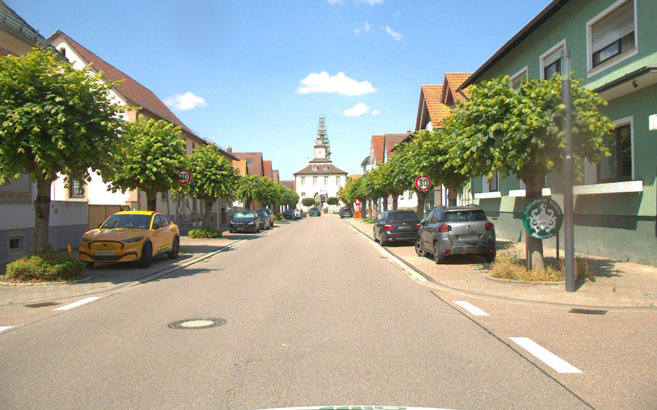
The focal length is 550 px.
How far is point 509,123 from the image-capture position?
1173 centimetres

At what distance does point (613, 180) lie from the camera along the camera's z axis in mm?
15697

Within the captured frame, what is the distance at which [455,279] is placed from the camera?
12.9 m

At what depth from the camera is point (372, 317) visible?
788 cm

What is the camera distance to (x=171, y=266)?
55.1ft

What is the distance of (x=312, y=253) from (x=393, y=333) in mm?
13593

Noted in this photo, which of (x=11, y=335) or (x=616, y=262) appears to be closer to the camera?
(x=11, y=335)

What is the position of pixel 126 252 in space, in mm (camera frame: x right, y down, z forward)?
(-5842, 1373, 15547)

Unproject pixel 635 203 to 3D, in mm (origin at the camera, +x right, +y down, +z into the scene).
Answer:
(7661, 45, 14026)

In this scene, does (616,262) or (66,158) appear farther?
(616,262)

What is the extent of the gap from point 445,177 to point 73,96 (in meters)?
12.3

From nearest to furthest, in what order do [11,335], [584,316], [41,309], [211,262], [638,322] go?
[11,335], [638,322], [584,316], [41,309], [211,262]

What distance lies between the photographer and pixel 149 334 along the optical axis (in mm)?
6878

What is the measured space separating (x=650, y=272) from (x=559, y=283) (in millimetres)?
2721

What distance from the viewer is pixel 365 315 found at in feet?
26.4

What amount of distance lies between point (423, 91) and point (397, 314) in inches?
1339

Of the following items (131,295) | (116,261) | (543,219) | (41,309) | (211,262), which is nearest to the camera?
(41,309)

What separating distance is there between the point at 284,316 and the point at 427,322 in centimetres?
204

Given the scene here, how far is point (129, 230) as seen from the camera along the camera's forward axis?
16.3m

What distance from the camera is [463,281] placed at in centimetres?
1239

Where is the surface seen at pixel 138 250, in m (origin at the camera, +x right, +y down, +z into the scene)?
(-5.55, 1.33, 15.71)

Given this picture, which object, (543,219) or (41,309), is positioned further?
(543,219)

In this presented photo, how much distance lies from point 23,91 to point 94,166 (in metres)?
2.41
